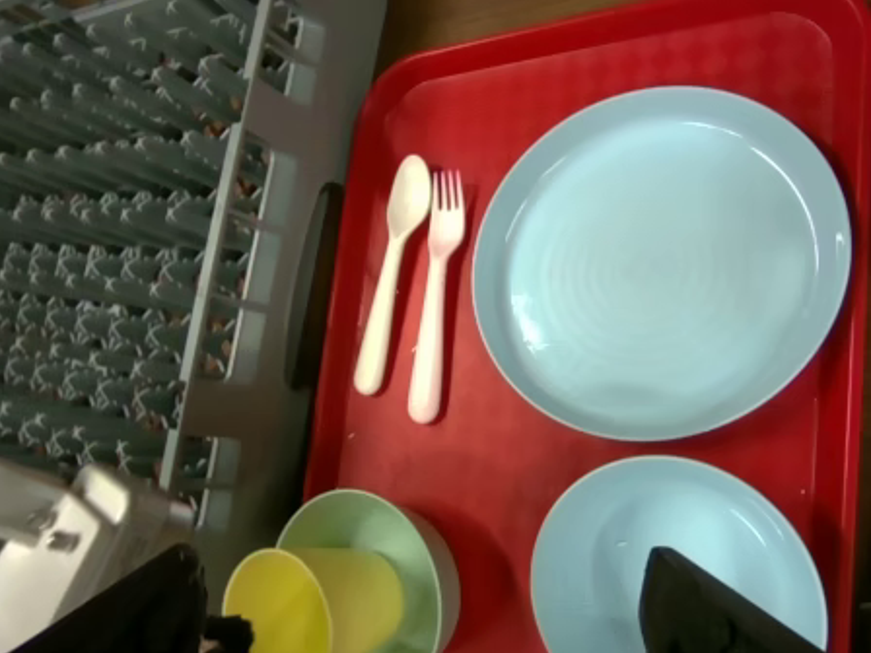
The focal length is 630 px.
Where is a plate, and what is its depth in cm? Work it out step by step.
Position in the image: (663, 269)
Endpoints: (473, 264), (848, 264)
Size in pixels = 848 - 473 = 375 px
Actual size ≈ 18.5 cm
Distance = focal length * actual size / size in pixels = 630 * 18.5 / 375 = 31.1 cm
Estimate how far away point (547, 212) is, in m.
0.37
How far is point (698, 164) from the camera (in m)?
0.33
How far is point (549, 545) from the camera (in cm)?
29.9
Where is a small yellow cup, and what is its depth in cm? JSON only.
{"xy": [339, 611], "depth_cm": 31.1}
